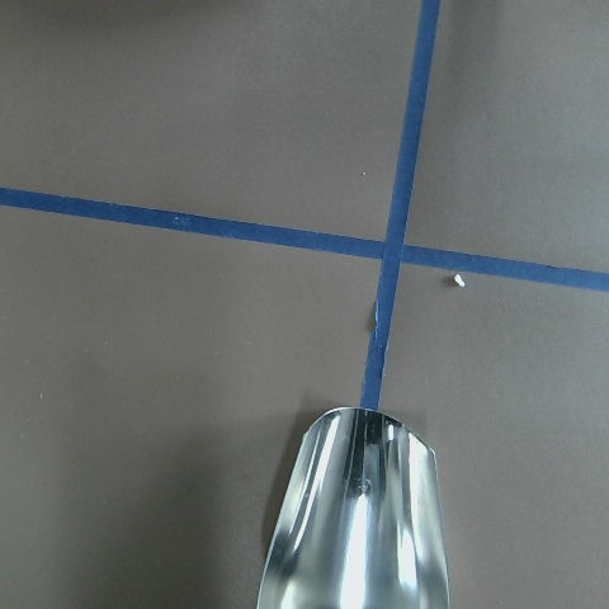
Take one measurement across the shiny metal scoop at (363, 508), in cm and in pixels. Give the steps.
Real size ≈ 8.5 cm
Edge pixels: (282, 508), (439, 508)
Size in pixels = 439 − 282 = 157 px
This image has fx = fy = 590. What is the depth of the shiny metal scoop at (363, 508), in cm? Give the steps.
Distance from the camera = focal length × real size ÷ size in pixels = 590 × 8.5 ÷ 157 = 31.9 cm
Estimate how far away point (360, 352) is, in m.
0.33
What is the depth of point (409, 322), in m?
0.33
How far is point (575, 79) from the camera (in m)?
0.32
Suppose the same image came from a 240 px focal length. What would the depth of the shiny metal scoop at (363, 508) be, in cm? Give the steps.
Distance from the camera = focal length × real size ÷ size in pixels = 240 × 8.5 ÷ 157 = 13.0 cm
